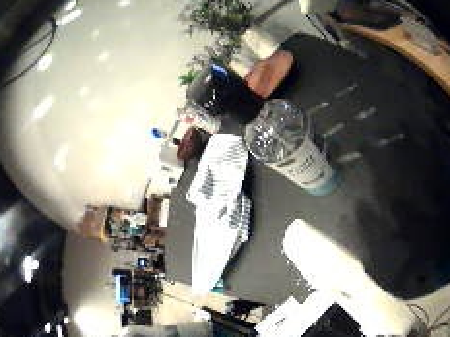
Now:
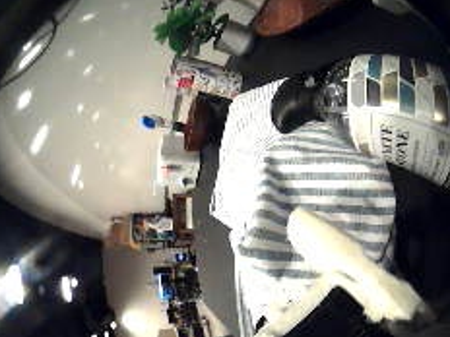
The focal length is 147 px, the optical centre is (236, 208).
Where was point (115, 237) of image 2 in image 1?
[85, 225]
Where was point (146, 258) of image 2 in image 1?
[108, 257]
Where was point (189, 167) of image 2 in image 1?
[175, 170]
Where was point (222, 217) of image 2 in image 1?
[193, 200]
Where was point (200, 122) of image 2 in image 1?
[192, 143]
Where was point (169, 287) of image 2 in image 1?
[127, 290]
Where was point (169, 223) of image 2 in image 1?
[143, 218]
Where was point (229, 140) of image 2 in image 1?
[206, 158]
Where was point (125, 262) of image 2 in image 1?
[86, 257]
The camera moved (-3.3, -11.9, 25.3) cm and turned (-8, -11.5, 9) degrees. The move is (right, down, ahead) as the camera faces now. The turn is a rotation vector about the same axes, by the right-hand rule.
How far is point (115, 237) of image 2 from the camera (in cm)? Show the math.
Same point in image 1: (85, 225)
Lens distortion: too large to triangulate
Depth ≈ 194.6 cm
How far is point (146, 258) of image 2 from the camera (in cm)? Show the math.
Same point in image 1: (108, 257)
Lens distortion: too large to triangulate
Depth ≈ 493.7 cm
